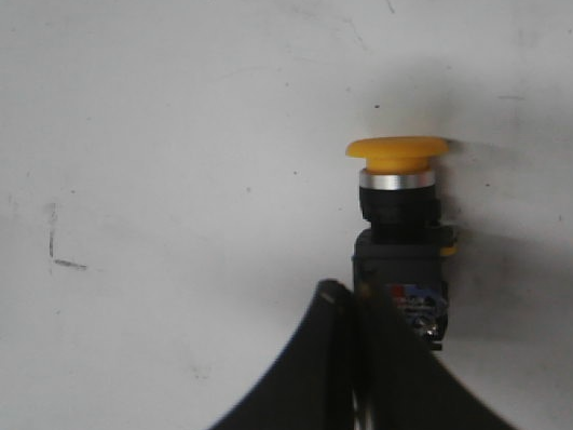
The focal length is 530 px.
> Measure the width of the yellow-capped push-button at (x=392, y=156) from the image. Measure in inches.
0.5 in
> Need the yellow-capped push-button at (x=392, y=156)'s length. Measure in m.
0.033 m
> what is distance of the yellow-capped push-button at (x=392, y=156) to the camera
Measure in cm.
18.9 cm
